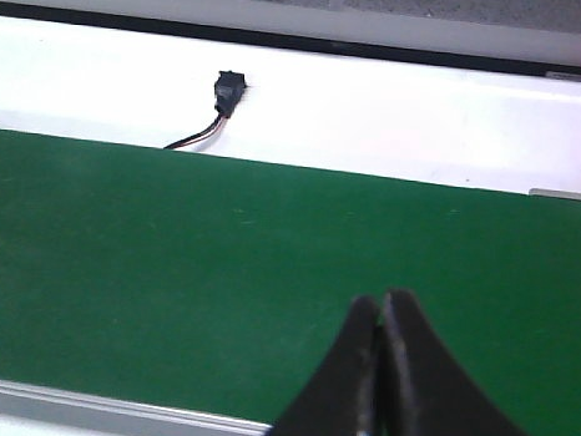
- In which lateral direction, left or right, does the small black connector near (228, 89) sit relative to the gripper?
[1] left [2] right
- 1
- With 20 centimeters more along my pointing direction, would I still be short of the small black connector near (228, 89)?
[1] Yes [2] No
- 1
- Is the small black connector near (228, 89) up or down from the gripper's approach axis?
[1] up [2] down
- 2
